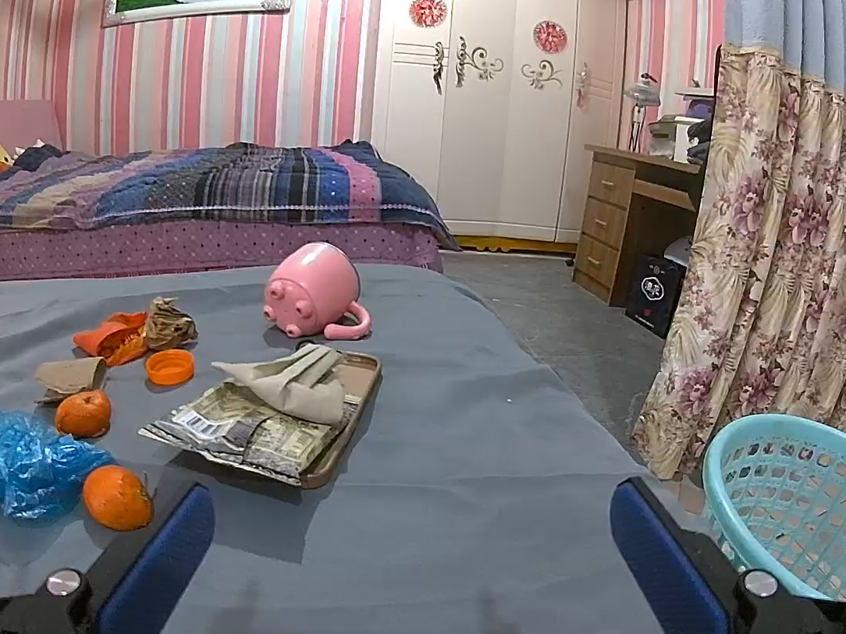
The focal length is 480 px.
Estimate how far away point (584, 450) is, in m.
0.31
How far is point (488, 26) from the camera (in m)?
2.30
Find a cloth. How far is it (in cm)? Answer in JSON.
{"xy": [301, 387], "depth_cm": 28.0}
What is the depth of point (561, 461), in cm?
29.6
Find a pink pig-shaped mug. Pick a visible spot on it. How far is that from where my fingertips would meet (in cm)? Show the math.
Where the fingertips would meet: pixel (413, 473), depth ≈ 12.9 cm
Pink pig-shaped mug: pixel (314, 285), depth ≈ 41.7 cm
Forward = object depth − fingertip depth = 41.7 − 12.9 = 28.8 cm
Right of the fingertips ≈ -8.4 cm
Down from the fingertips ≈ -8.6 cm
Distance = √(forward² + right² + down²) = √(28.8² + (-8.4)² + (-8.6)²) = 31.2 cm
